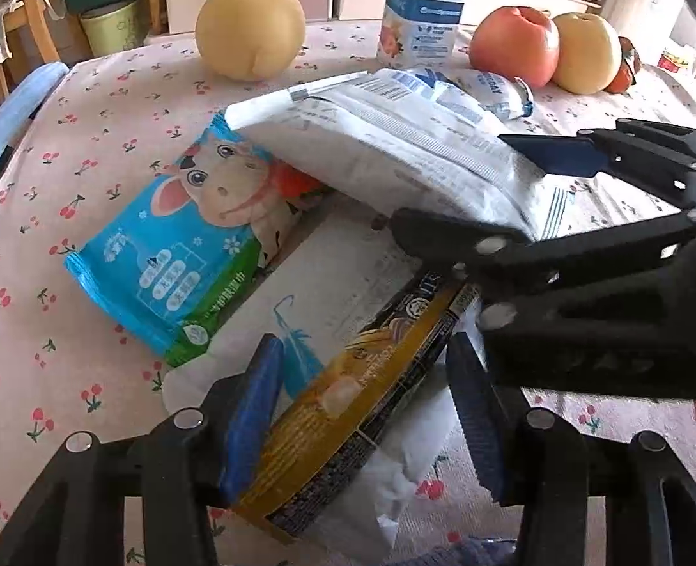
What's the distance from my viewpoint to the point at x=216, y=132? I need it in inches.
Approximately 6.8in.
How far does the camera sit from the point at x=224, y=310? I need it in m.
The point at x=224, y=310 sits about 0.144m away.
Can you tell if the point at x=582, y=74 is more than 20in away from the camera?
no
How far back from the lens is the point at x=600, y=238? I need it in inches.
3.3in, roughly.
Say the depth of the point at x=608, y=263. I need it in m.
The depth is 0.081m.
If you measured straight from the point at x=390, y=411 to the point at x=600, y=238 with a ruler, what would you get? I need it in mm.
Best guess: 74mm.
